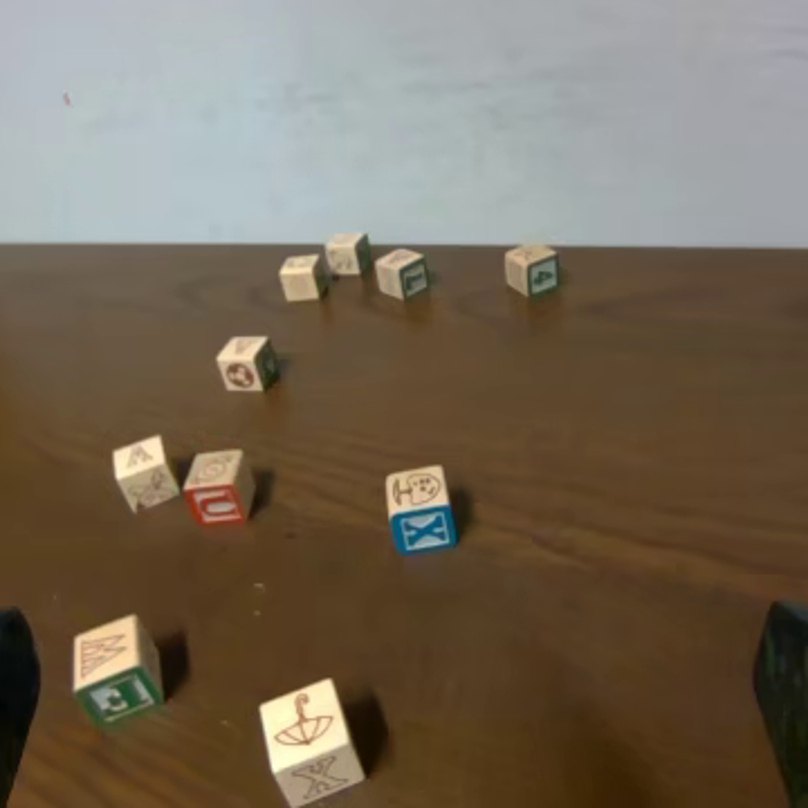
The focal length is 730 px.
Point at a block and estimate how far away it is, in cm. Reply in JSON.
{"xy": [315, 764], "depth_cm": 26.6}
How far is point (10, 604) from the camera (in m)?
0.395
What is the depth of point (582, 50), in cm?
51.7
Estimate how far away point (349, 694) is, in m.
0.312
